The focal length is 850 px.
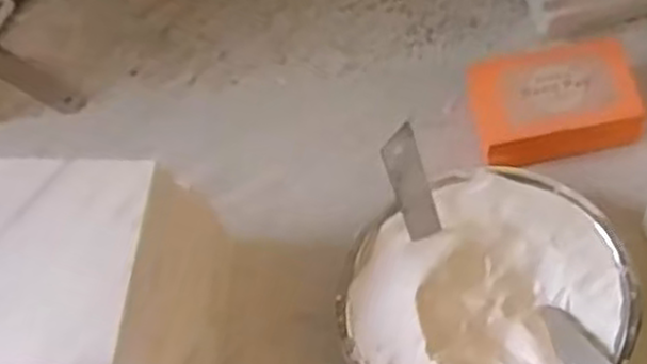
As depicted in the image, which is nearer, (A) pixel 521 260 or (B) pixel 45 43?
(A) pixel 521 260

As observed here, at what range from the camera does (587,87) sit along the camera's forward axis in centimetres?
48.6

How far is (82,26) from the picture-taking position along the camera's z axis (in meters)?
0.628

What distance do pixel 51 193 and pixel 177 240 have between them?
0.058m

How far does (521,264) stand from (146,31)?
319mm

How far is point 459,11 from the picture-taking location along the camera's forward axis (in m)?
0.584

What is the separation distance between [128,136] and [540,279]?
26.4 cm

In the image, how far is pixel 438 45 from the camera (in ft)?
1.872

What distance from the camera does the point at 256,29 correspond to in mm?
605

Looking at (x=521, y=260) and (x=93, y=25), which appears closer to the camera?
(x=521, y=260)

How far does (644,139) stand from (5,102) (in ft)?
1.353

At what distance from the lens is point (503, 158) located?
485 millimetres

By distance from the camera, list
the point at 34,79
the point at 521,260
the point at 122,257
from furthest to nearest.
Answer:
the point at 34,79 > the point at 521,260 > the point at 122,257

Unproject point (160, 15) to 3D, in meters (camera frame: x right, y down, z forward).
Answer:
(-0.108, -0.113, 0.622)

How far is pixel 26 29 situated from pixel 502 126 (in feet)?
1.132

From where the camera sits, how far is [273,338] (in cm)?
47.1

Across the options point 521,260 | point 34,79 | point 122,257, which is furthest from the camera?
point 34,79

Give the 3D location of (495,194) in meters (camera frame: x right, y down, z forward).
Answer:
(0.093, 0.006, 0.455)

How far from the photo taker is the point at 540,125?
1.583 feet

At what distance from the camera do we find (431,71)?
1.834 feet

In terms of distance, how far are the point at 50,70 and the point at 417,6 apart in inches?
9.76

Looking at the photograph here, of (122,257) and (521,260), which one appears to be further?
(521,260)

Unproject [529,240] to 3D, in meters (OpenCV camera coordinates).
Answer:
(0.110, 0.031, 0.443)
